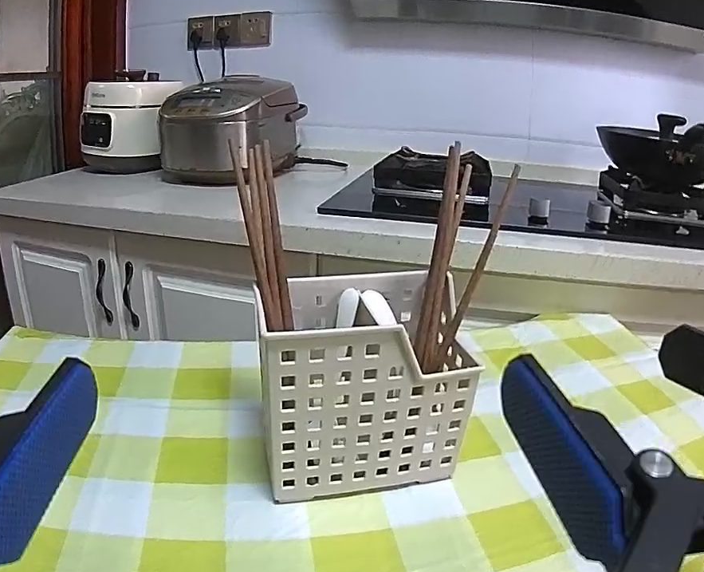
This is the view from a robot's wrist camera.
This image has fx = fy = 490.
the wok at (665,159) camera distance (centimeters):
70.8
measured depth of the gas hob at (541,211) (centimeters):
70.6
measured distance the wok at (665,159) to the gas hob at (541,211) (centimeters):
27.4
pixel (200,98) observed depth (centimeters):
88.9
